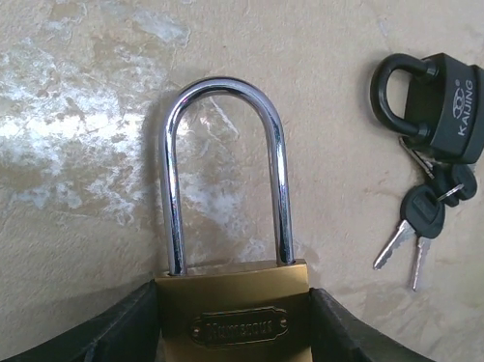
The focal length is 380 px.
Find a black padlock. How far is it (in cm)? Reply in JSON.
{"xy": [445, 125], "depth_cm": 20.9}
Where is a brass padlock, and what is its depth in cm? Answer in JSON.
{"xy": [235, 322], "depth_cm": 13.6}
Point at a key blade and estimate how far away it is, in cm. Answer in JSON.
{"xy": [405, 232], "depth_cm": 23.5}
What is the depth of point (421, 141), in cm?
21.4
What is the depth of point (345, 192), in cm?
20.6
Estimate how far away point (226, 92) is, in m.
0.140
